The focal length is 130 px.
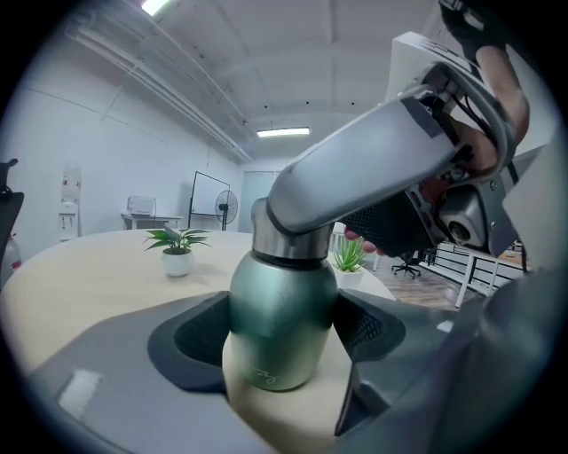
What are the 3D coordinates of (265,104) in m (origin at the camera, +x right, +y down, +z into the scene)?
(-0.437, -3.009, 2.604)

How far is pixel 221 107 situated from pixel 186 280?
360.9 cm

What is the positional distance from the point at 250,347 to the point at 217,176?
393.5 cm

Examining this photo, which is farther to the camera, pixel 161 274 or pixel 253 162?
pixel 253 162

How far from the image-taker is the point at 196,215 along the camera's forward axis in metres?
2.715

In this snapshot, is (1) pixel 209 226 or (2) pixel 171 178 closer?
(2) pixel 171 178

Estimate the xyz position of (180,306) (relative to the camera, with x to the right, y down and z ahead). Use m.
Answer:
(-0.097, 0.076, 0.097)

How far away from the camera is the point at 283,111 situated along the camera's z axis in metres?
2.672

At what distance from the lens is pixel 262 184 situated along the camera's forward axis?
3977 mm

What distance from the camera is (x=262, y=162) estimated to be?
13.061ft

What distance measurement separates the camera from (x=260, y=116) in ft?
9.268

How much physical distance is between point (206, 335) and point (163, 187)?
2.907 meters

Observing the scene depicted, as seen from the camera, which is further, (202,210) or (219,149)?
(219,149)

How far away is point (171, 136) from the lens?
1.804 m

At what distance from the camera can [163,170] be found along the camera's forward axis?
1842mm

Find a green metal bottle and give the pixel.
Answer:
[282, 324]

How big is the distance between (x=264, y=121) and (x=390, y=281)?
15.510ft

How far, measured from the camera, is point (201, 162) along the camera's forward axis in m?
2.677
